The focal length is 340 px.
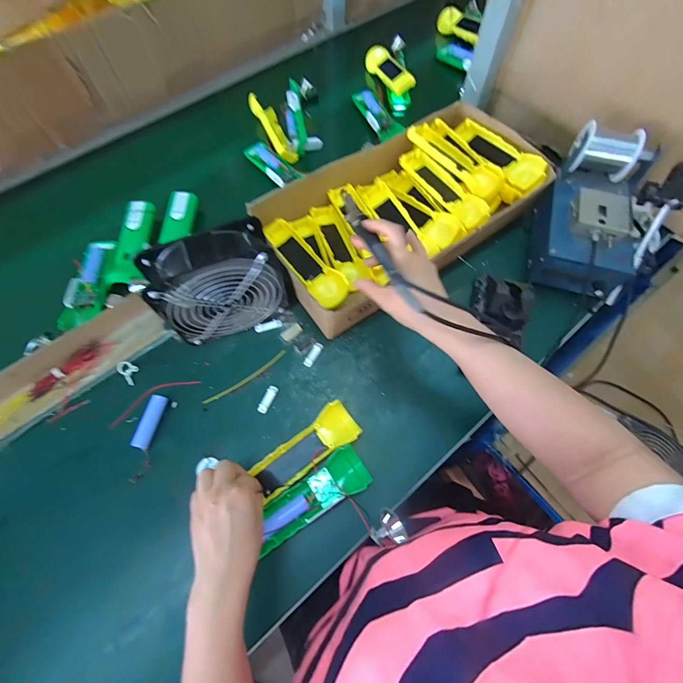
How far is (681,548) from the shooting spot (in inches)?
8.80

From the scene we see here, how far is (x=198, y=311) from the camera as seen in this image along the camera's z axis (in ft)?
1.372

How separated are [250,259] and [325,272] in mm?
113

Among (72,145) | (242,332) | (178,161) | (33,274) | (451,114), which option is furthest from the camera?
(178,161)

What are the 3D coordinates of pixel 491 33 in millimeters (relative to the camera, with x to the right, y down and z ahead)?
(252, -517, 579)

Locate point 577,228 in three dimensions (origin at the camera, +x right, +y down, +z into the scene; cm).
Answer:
(32.4, -15.5, 47.1)

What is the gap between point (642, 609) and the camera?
0.626 feet

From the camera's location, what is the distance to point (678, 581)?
208mm

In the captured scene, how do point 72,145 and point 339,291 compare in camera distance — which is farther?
point 72,145

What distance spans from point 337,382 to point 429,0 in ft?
4.033

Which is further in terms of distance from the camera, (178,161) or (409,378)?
(178,161)

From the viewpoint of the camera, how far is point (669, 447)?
57.1 centimetres

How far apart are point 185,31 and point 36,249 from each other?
0.611 m

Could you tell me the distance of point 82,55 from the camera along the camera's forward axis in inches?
24.04

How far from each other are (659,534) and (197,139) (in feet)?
4.095

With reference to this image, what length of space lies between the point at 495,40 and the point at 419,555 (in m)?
0.770

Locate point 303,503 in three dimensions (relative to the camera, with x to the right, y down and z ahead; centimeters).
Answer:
(-4.2, 18.1, 38.3)

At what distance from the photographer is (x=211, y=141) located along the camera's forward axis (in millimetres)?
1039

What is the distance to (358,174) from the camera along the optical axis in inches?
22.73

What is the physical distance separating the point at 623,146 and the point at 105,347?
77.6cm

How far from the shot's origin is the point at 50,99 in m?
0.627

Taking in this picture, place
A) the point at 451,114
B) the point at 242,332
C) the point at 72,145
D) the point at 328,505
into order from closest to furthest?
the point at 328,505 < the point at 242,332 < the point at 451,114 < the point at 72,145

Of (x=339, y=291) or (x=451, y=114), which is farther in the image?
(x=451, y=114)
